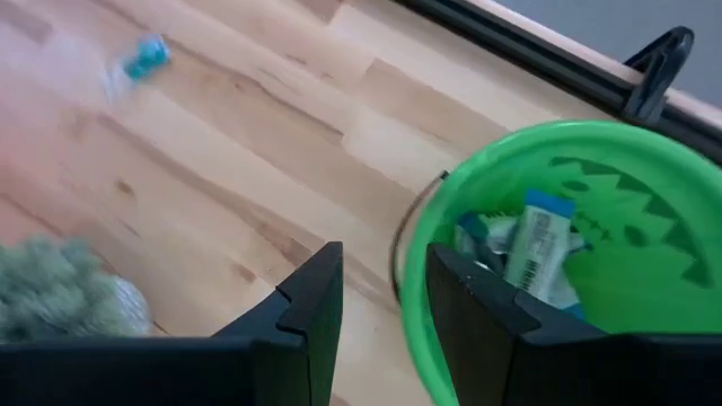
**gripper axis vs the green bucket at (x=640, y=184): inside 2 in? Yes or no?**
no

